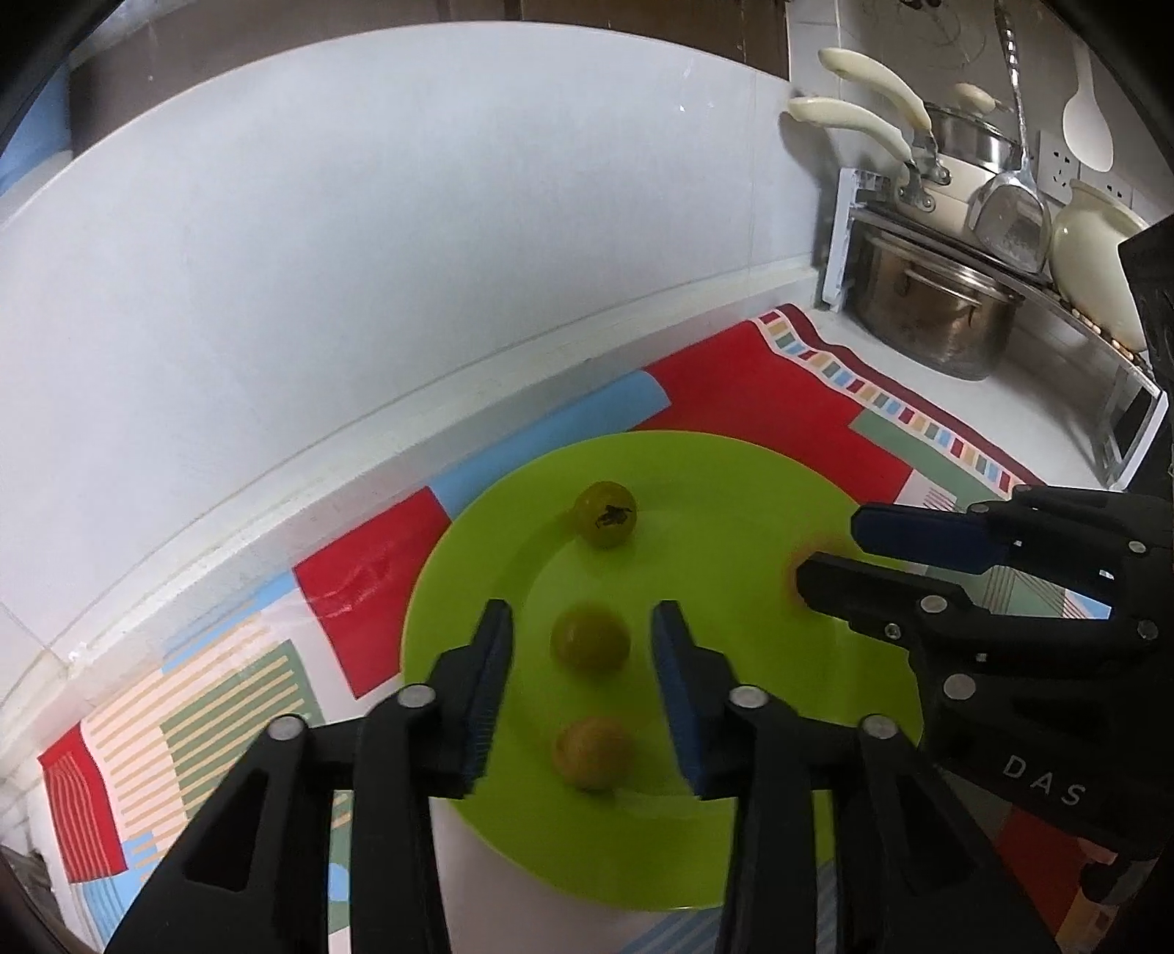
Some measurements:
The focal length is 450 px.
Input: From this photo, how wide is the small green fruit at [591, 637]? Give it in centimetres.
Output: roughly 2.9 centimetres
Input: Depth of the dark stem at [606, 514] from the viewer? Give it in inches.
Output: roughly 7.8 inches
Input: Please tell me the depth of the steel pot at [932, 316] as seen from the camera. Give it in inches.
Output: roughly 11.9 inches
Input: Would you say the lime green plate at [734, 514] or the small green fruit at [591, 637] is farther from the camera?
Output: the lime green plate
